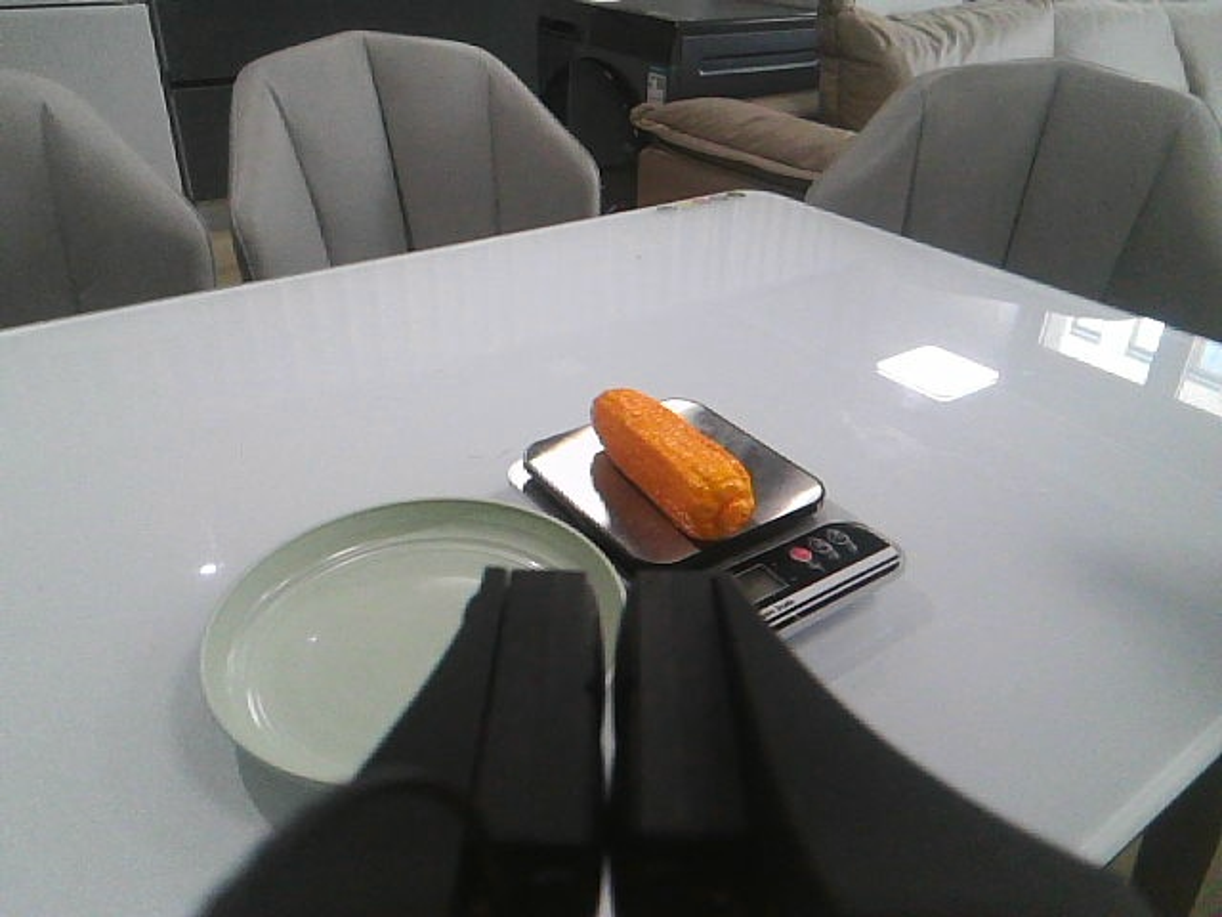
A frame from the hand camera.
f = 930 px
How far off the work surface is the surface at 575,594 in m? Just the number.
0.263
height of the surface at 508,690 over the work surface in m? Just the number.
0.267
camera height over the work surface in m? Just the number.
0.332
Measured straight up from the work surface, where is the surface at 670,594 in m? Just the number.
0.263
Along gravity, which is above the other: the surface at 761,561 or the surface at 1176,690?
surface at 761,561
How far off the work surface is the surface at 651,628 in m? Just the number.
0.264
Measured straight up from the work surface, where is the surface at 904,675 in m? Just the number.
0.000
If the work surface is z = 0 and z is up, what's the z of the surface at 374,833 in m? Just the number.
0.275
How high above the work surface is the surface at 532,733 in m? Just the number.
0.268
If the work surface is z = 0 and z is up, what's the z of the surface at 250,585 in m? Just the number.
0.030
